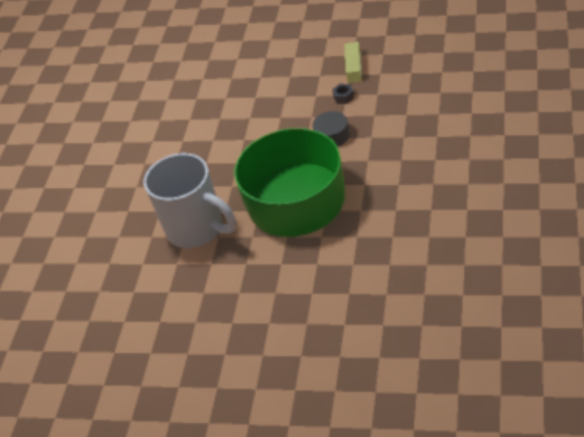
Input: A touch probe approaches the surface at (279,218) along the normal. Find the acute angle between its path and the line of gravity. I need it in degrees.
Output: 88
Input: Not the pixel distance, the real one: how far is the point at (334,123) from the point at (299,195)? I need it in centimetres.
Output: 11.2
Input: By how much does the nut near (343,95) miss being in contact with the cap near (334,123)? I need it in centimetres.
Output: 3.8
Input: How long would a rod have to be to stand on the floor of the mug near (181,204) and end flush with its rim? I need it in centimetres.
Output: 8.2
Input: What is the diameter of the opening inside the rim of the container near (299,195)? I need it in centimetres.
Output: 12.2
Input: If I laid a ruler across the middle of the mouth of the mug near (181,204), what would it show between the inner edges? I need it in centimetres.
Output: 7.0
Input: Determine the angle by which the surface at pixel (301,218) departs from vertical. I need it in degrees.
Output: 3
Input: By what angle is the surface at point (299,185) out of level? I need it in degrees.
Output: 0
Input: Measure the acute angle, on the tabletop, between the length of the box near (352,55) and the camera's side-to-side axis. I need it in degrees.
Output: 89
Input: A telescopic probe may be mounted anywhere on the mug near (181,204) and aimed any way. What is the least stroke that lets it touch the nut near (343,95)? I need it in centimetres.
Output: 22.4
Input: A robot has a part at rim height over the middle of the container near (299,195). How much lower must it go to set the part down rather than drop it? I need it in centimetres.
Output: 5.7
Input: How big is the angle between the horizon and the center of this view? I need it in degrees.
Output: 46
